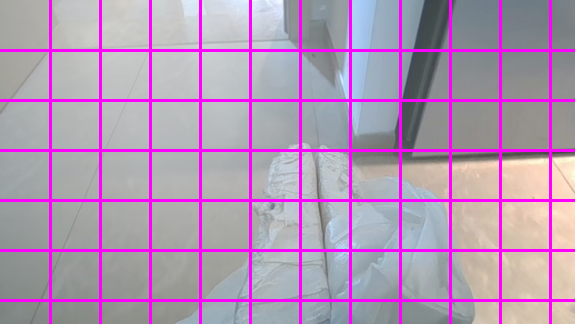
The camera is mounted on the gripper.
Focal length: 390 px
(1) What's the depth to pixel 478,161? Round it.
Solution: 42 inches
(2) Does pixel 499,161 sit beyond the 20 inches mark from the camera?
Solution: yep
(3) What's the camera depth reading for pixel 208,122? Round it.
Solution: 47 inches
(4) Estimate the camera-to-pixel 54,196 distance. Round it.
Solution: 39 inches
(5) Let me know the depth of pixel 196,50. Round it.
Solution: 60 inches
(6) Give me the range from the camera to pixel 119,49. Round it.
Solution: 60 inches
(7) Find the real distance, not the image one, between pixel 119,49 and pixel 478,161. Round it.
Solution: 53 inches
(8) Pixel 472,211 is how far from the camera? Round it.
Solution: 37 inches
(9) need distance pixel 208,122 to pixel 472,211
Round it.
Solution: 31 inches
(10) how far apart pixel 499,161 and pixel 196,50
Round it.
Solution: 44 inches
